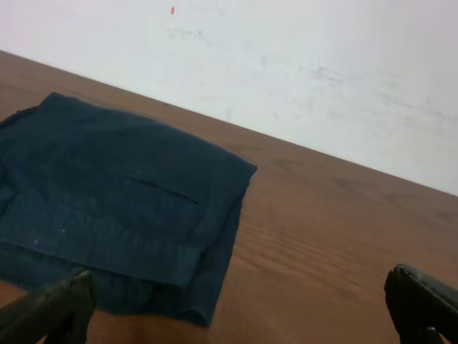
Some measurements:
To bring the tool in line with the black garment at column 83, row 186, nudge it left.
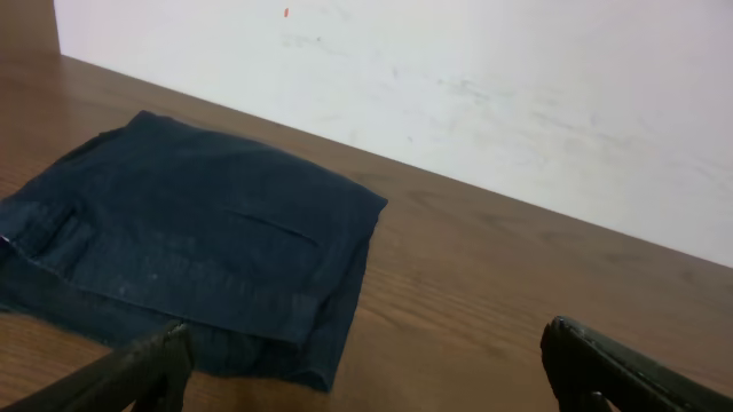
To bring the tool in line with the garment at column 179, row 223, nudge it left.
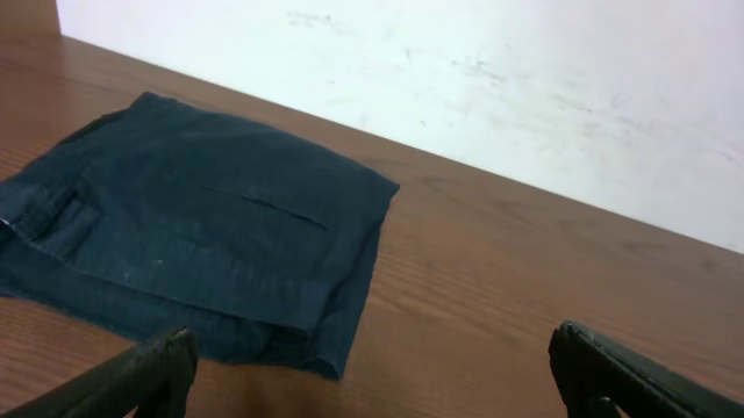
To bring the tool in line with the garment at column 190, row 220, nudge it left.
